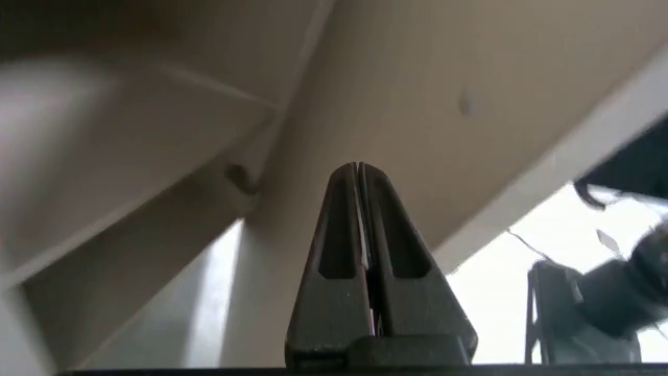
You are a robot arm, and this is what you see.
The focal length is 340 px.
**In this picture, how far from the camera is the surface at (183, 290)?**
about 72 cm

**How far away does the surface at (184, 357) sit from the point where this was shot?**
about 65 cm

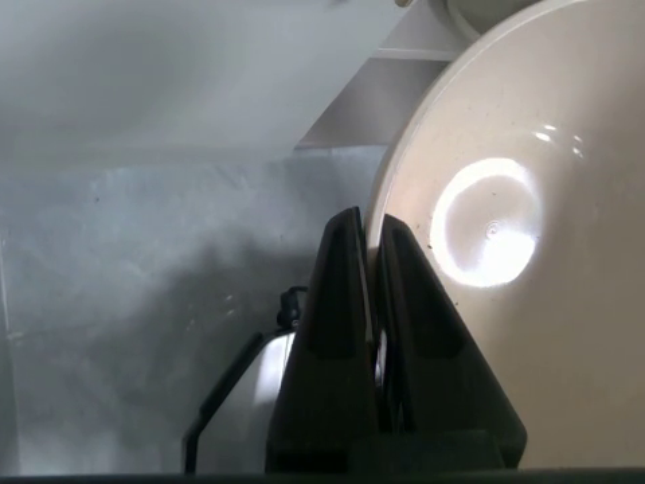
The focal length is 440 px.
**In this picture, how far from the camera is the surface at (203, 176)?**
about 77 cm

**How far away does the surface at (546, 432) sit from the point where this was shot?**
about 17 cm

